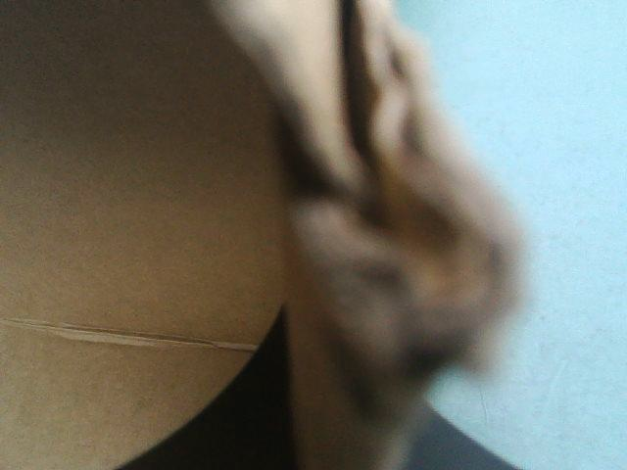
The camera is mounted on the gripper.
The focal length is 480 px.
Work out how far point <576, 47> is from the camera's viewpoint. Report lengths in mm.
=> Somewhere near 244 mm.
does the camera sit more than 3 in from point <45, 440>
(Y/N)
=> Y.
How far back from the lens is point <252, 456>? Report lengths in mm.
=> Roughly 61 mm.
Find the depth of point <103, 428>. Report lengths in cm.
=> Somewhere near 19.8 cm.
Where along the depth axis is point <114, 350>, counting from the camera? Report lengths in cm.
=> I'd estimate 20.9 cm.
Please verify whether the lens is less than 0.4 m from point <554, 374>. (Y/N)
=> Y.
